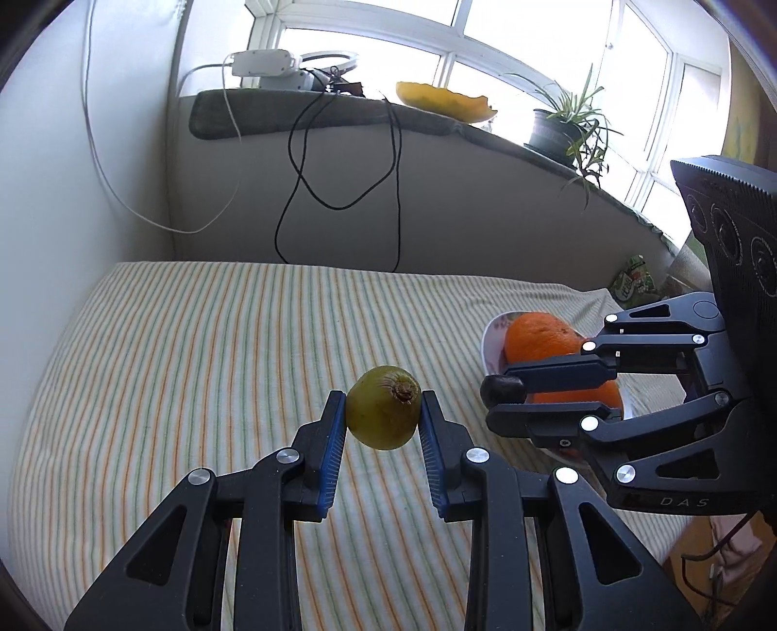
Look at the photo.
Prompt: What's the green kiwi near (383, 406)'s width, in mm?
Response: 28 mm

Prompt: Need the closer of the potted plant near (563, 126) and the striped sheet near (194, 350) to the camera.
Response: the striped sheet

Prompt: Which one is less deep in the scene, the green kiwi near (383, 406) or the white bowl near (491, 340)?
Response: the green kiwi

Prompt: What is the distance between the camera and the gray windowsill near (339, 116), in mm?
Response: 360 mm

